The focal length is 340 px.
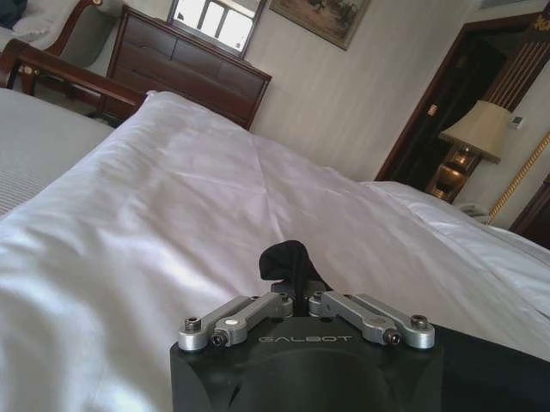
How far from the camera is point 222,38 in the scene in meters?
2.94

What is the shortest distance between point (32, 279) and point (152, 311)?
90 millimetres

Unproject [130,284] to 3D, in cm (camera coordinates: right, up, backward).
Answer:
(-12.8, -6.4, -29.4)

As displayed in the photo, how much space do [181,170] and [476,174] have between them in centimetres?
252.6

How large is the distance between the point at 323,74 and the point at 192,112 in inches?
96.20

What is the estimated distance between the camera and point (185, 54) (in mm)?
2545

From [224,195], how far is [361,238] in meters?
0.30

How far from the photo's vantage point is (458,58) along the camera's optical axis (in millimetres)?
3230

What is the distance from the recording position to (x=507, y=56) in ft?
9.97

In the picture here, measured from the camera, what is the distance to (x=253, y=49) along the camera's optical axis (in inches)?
120.02

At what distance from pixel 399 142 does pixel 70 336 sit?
3.71 metres

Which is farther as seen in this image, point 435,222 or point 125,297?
point 435,222

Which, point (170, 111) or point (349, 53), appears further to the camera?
point (349, 53)

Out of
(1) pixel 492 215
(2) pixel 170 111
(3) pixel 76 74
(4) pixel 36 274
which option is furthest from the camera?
(1) pixel 492 215

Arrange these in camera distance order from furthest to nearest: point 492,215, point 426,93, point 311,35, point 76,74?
point 426,93 → point 311,35 → point 492,215 → point 76,74

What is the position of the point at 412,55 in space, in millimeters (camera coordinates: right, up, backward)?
(1323, 1529, -3299)

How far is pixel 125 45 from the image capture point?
2.45 metres

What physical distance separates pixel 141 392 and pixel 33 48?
4.643 feet

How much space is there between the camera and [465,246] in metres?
1.12

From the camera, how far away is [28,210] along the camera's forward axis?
0.33 m

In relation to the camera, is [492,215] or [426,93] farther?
[426,93]

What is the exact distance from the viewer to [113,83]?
124.6 cm

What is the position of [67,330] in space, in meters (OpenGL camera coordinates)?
(-0.140, -0.080, -0.225)
